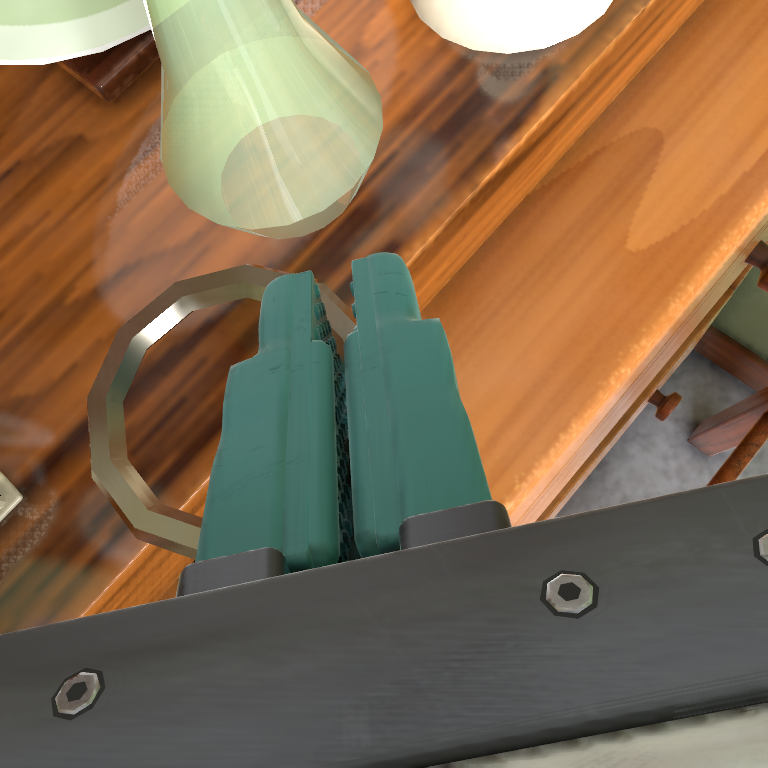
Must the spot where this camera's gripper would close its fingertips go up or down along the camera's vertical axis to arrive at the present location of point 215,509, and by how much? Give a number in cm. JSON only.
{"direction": "down", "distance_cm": 2.9}

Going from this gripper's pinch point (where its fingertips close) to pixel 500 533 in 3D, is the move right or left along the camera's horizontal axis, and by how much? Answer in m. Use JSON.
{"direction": "right", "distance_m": 0.018}

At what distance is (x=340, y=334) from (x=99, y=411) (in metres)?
0.06

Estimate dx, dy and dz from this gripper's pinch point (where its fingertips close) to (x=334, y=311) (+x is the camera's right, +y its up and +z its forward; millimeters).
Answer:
(-3, 3, 5)

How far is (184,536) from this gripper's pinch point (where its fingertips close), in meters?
0.06

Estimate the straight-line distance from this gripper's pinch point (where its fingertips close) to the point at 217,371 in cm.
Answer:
9.1

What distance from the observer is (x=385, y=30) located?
0.870 ft

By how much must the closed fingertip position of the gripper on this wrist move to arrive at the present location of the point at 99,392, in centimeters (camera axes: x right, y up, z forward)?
(-5.5, -1.5, 0.7)

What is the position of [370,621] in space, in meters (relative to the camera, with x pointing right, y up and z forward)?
(-0.001, -0.020, 0.063)

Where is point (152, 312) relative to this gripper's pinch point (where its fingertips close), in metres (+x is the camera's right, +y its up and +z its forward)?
(-0.045, 0.003, 0.012)

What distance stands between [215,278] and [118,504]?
0.05 metres

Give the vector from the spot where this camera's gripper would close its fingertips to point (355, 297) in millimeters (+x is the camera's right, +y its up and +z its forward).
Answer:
(2, 3, -21)

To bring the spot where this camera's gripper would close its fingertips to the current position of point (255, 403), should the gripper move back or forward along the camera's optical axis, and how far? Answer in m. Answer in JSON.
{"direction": "back", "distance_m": 0.043}

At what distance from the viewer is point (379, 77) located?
10.18 inches

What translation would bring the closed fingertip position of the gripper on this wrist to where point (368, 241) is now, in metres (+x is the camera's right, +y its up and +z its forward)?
(0.002, 0.034, 0.085)

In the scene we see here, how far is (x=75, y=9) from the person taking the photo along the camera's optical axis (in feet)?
0.78

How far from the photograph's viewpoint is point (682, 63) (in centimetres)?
29.0

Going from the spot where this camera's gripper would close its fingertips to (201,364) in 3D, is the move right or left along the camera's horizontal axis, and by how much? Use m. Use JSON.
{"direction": "left", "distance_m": 0.051}

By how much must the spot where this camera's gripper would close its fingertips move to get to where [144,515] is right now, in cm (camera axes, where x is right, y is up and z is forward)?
(-4.2, -4.0, -0.4)
